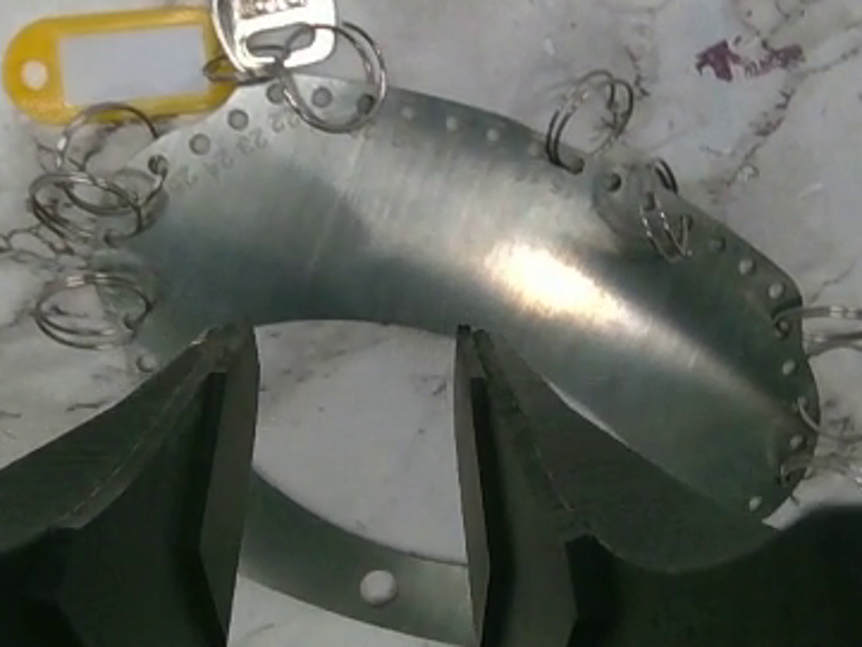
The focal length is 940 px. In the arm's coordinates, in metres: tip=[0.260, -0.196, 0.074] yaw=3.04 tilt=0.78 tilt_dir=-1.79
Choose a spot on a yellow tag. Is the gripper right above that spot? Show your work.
Yellow tag: at (115, 65)
Going straight down, the gripper lands at: (335, 291)
Gap right in the picture ≈ -0.046 m
Gap up in the picture ≈ 0.049 m
Picture right, in the arm's axes = (cos(yaw), sin(yaw)) = (cos(3.04), sin(3.04)) = (-0.995, 0.101)
Picture up, in the arm's axes = (-sin(yaw), cos(yaw)) = (-0.101, -0.995)
Move = gap right · picture right + gap up · picture up = -0.046 · (-0.995, 0.101) + 0.049 · (-0.101, -0.995) = (0.041, -0.053) m
Target = tip + move = (0.260, -0.196) + (0.041, -0.053) = (0.301, -0.249) m
Distance to move = √(0.041² + (-0.053)²) = 0.067 m
Lined up (within 0.02 m)? 0.067 ≥ 0.02, so no
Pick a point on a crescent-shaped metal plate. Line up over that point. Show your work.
Crescent-shaped metal plate: at (414, 232)
Going straight down, the gripper lands at: (335, 291)
Gap right in the picture ≈ 0.018 m
Gap up in the picture ≈ 0.013 m
Picture right, in the arm's axes = (cos(yaw), sin(yaw)) = (cos(3.04), sin(3.04)) = (-0.995, 0.101)
Picture up, in the arm's axes = (-sin(yaw), cos(yaw)) = (-0.101, -0.995)
Move = gap right · picture right + gap up · picture up = 0.018 · (-0.995, 0.101) + 0.013 · (-0.101, -0.995) = (-0.019, -0.011) m
Target = tip + move = (0.260, -0.196) + (-0.019, -0.011) = (0.241, -0.207) m
Distance to move = √((-0.019)² + (-0.011)²) = 0.022 m
Already lined up (within 0.02 m)? 0.022 ≥ 0.02, so no
